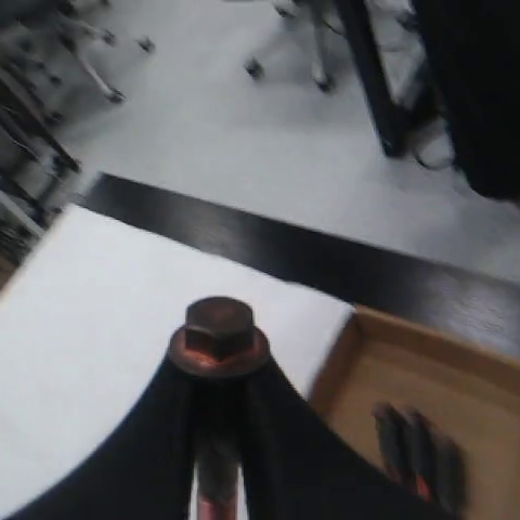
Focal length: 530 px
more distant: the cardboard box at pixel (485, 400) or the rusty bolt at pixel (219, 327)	cardboard box
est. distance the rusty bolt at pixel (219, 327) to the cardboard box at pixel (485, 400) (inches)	16
